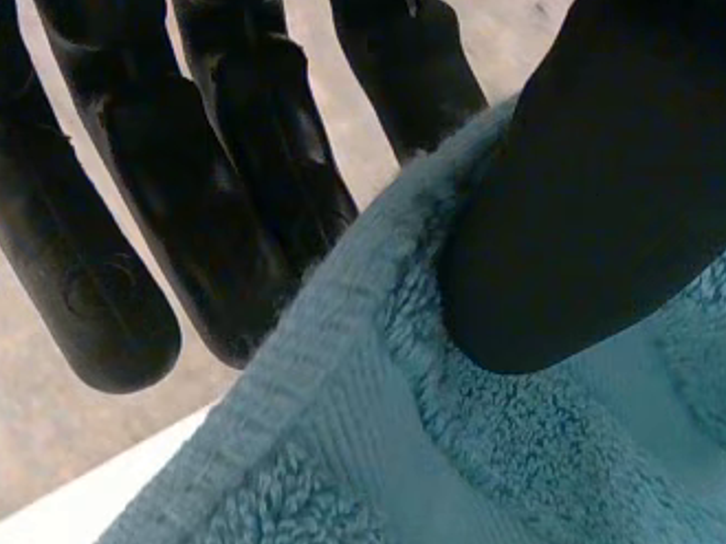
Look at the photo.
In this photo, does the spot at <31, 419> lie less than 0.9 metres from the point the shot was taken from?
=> yes
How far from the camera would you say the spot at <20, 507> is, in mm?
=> 646 millimetres
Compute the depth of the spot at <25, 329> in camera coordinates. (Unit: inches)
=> 24.8 inches
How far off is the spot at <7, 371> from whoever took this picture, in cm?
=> 63.0 centimetres
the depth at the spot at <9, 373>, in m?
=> 0.631 metres
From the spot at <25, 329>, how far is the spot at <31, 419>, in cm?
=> 7.0 centimetres
